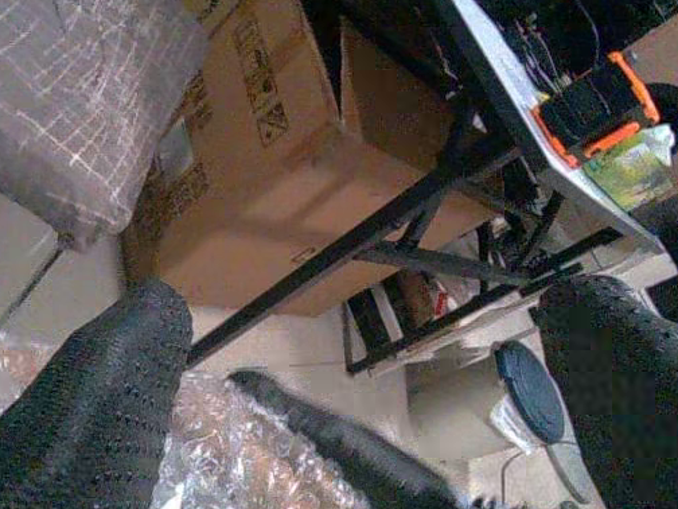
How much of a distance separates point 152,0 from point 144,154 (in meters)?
0.238

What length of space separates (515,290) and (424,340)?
0.783ft

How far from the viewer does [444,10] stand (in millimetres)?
545

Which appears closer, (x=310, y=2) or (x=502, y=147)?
(x=502, y=147)

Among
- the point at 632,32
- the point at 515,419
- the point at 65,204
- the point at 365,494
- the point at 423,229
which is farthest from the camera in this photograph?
the point at 515,419

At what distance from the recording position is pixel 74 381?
6.6 centimetres

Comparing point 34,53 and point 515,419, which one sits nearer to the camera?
point 34,53

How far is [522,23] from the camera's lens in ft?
2.673

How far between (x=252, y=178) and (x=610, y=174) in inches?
18.90

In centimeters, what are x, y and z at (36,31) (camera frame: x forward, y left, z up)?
(50.6, 28.4, 21.0)

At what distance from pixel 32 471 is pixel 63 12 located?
61.1 cm

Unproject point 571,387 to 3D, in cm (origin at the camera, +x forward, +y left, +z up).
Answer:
(9.1, -3.8, -2.2)

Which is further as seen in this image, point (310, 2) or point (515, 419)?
point (515, 419)

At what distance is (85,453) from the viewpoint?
0.061 m

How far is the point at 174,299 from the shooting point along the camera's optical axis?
0.094 meters

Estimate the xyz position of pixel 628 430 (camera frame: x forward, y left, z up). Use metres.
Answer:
(0.075, -0.039, -0.024)

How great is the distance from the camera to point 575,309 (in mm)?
94

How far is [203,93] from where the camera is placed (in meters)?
0.861

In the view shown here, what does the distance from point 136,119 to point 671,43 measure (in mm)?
826

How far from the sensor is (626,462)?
7.5 centimetres

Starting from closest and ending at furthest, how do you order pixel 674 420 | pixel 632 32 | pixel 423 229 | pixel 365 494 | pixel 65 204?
1. pixel 674 420
2. pixel 365 494
3. pixel 65 204
4. pixel 423 229
5. pixel 632 32

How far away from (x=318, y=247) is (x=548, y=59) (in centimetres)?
48.0

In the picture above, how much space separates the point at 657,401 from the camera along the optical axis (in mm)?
71
